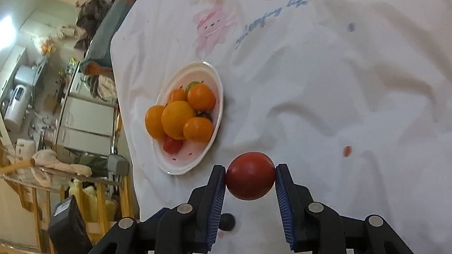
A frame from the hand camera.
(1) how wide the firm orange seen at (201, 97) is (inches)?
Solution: 1.5
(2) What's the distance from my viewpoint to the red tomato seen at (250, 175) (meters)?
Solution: 0.116
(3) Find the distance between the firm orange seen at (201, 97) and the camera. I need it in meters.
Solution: 0.293
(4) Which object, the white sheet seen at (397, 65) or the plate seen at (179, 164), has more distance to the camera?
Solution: plate
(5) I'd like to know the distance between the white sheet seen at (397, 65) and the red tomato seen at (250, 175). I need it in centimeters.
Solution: 16.4
